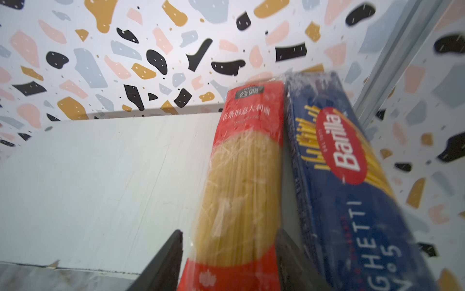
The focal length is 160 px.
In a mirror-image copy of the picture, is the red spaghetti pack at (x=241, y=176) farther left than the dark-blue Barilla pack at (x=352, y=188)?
no
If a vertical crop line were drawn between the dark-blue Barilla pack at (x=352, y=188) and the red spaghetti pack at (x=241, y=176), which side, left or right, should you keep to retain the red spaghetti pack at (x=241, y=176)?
left
